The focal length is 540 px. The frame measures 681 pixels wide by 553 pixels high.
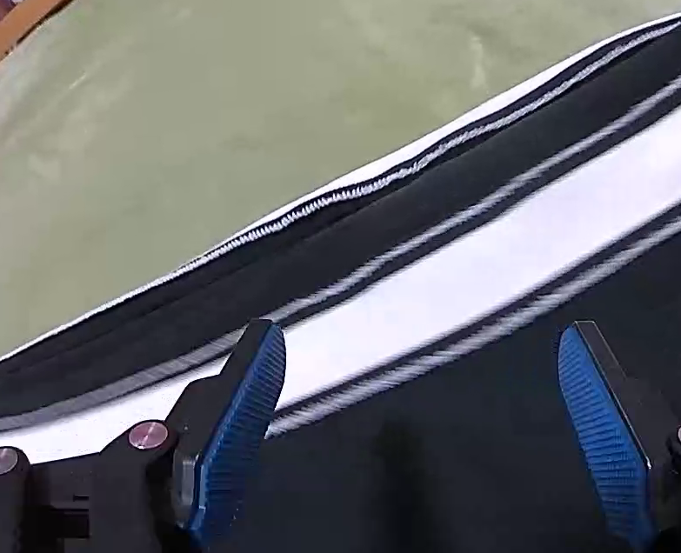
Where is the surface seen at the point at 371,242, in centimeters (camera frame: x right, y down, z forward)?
(1.2, -1.3, 20.4)

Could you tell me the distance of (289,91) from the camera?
0.34 m

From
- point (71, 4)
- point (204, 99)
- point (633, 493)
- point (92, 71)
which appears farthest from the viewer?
point (71, 4)

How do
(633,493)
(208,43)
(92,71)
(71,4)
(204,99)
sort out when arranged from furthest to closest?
(71,4) > (92,71) > (208,43) > (204,99) > (633,493)

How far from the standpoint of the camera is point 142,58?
52.5 centimetres

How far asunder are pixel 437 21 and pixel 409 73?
0.165 feet

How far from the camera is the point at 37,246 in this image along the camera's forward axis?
0.42m

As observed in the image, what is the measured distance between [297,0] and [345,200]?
289mm

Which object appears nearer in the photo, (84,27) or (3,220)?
(3,220)

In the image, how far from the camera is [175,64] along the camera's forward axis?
0.47m

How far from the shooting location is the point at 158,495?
0.244ft

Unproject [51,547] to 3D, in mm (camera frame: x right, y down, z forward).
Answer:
(-47, 45, 69)

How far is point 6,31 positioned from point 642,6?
3.859ft

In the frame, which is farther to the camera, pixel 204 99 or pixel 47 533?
pixel 204 99

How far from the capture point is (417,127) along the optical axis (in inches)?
10.38

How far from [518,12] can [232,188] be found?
0.662 ft

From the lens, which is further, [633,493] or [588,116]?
[588,116]

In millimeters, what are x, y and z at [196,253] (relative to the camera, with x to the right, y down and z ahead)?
(-83, -11, 298)

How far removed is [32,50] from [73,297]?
791 millimetres

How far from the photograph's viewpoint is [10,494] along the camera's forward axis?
0.07 metres

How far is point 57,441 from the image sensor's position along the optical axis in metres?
0.25

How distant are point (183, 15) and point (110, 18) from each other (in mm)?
252

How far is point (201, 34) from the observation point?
18.81 inches
